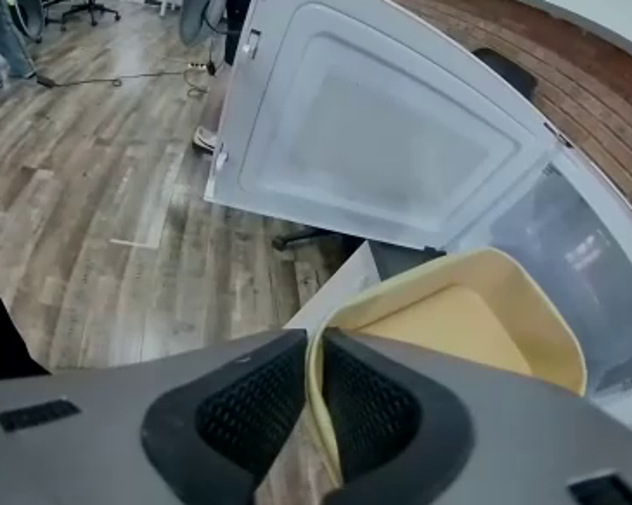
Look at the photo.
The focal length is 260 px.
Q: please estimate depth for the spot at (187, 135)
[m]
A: 1.319 m
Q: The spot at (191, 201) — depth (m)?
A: 1.126 m
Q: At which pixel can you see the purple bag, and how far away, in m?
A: No purple bag visible
